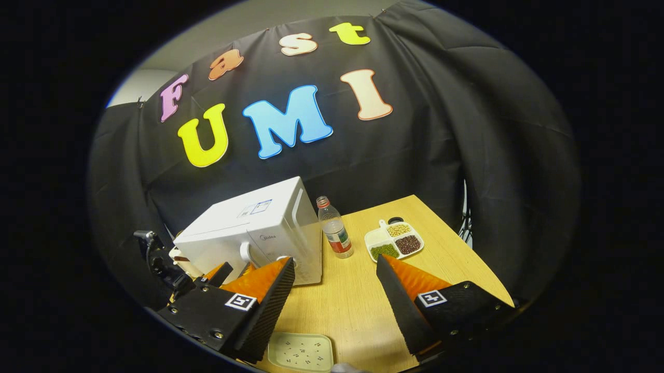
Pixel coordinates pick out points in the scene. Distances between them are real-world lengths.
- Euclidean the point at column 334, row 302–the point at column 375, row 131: 71.1 cm.
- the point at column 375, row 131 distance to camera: 66.1 cm.
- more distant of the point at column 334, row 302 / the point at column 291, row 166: The point at column 291, row 166.
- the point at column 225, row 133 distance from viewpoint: 61.2 cm.
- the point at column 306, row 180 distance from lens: 72.1 cm.
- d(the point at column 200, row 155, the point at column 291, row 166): 50.0 cm.
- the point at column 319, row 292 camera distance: 34.6 cm.
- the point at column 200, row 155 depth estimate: 61.8 cm.
